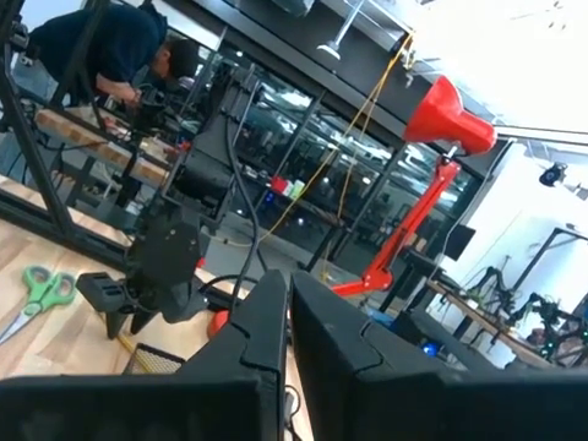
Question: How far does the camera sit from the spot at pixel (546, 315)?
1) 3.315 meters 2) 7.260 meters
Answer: 1

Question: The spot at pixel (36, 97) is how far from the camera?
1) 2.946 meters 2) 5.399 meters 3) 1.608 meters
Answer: 3

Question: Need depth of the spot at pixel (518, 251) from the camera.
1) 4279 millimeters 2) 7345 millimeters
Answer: 1

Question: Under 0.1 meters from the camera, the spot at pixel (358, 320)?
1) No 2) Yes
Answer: 2

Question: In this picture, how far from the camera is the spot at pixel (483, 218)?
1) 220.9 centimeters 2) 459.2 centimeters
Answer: 2

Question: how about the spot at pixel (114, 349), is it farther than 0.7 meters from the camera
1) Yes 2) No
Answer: 2

